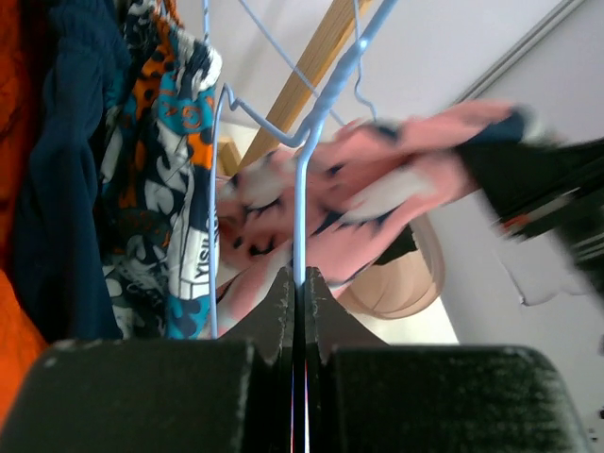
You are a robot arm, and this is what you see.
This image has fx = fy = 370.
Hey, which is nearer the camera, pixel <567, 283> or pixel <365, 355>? pixel <365, 355>
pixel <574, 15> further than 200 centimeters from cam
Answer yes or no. no
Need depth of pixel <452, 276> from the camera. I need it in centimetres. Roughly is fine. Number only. 104
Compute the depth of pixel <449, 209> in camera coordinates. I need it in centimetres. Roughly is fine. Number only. 107
